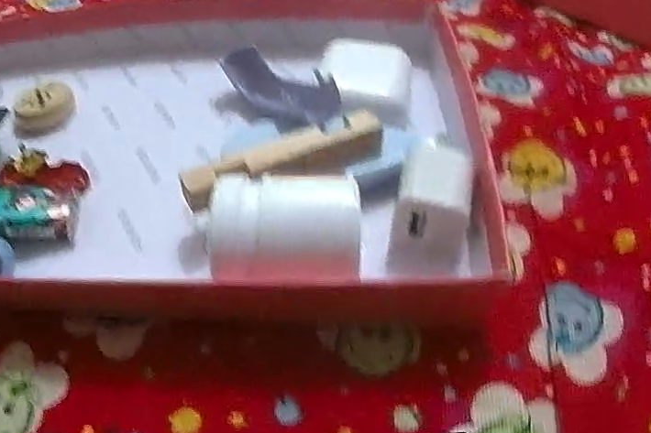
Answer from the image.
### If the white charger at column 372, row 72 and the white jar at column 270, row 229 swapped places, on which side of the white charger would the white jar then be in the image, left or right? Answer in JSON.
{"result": "right"}

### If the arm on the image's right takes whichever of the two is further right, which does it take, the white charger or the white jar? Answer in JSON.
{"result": "the white charger"}

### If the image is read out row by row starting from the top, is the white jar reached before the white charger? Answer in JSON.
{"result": "no"}

